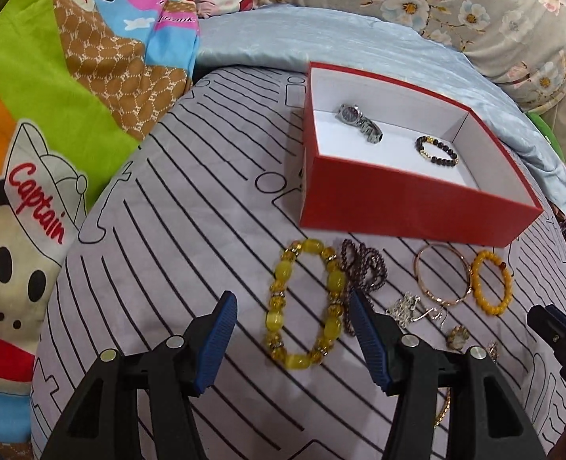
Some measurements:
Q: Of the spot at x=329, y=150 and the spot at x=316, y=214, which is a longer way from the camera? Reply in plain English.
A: Of the spot at x=329, y=150 and the spot at x=316, y=214, the more distant from the viewpoint is the spot at x=329, y=150.
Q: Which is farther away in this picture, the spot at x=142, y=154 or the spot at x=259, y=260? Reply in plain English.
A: Comparing how far the spot at x=142, y=154 and the spot at x=259, y=260 are from the camera, the farther is the spot at x=142, y=154.
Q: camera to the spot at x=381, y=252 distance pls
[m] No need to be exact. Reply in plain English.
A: The range from the camera to the spot at x=381, y=252 is 0.17 m.
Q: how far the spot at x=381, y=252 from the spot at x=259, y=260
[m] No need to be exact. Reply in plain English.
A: Between the spot at x=381, y=252 and the spot at x=259, y=260, the distance is 0.09 m.
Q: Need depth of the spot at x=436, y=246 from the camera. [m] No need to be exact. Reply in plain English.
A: The camera's distance to the spot at x=436, y=246 comes out to 0.18 m.
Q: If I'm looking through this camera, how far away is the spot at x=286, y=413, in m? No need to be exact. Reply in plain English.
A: In this image, the depth of the spot at x=286, y=413 is roughly 0.11 m.
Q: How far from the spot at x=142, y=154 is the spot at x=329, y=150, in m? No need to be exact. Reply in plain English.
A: The direct distance between the spot at x=329, y=150 and the spot at x=142, y=154 works out to 0.19 m.
